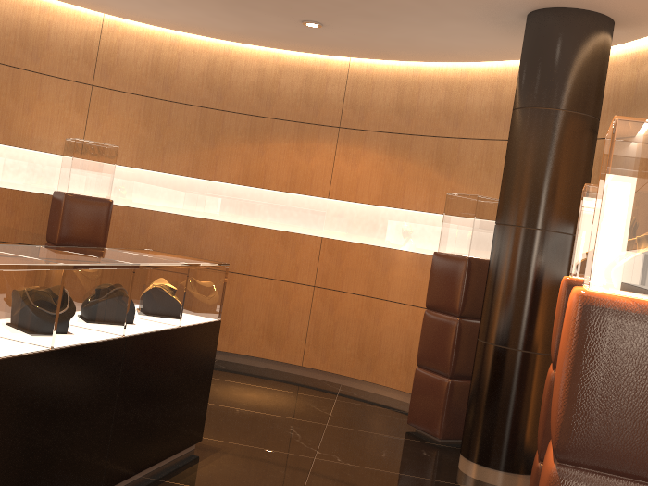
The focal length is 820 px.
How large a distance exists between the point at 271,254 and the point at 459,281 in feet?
8.55

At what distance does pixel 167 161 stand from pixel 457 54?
3.17 m

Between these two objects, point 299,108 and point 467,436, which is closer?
point 467,436

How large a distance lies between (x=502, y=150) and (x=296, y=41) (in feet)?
7.41

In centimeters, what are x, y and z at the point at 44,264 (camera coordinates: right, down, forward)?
(-116, 9, 343)

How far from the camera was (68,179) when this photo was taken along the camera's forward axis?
7.37 m

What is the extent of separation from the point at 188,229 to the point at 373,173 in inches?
79.6

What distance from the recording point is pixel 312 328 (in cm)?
849

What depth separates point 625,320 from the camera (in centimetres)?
226

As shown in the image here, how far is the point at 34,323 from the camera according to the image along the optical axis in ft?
11.2

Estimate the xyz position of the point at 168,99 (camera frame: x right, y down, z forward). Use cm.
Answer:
(-162, -149, 848)

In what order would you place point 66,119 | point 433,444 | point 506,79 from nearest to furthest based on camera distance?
1. point 433,444
2. point 506,79
3. point 66,119

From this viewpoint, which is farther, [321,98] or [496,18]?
[321,98]

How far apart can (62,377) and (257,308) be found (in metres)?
4.95

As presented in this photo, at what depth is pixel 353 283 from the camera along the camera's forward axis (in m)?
8.34

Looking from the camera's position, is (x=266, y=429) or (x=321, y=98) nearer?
(x=266, y=429)

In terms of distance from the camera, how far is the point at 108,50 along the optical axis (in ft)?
27.0

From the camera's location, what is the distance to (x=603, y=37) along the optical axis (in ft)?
18.5

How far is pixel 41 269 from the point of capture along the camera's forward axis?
3.41 metres

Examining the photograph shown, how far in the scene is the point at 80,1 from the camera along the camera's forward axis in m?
7.71

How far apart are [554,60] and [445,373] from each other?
2.57 metres

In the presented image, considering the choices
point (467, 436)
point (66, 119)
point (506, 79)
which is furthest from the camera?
point (66, 119)

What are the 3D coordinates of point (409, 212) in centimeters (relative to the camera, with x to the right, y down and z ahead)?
(84, -30, 810)
